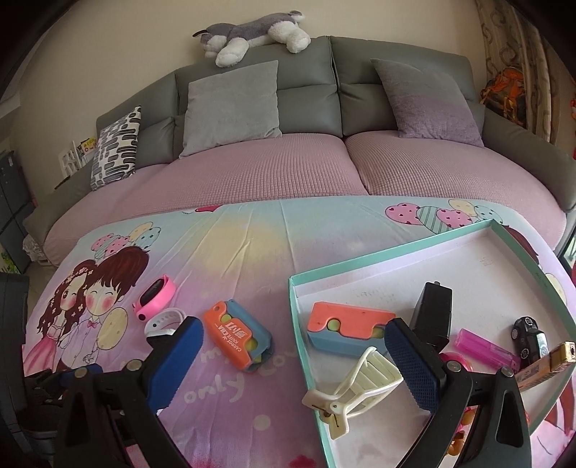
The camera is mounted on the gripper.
Operator: Depth reading at the pink mattress at (251,172)? [cm] Reply in plain English.
Robot: 47.9 cm.
Operator: Let me know how far beyond the cream clip at (356,388) the teal-rimmed tray at (396,251) sits along the viewing direction. [cm] Reply in plain English.
Robot: About 10.4 cm.
Operator: If I drew a straight line from the teal-rimmed tray at (396,251) to the cream clip at (356,388), how long would it be? [cm] Reply in plain English.
Robot: roughly 14.6 cm
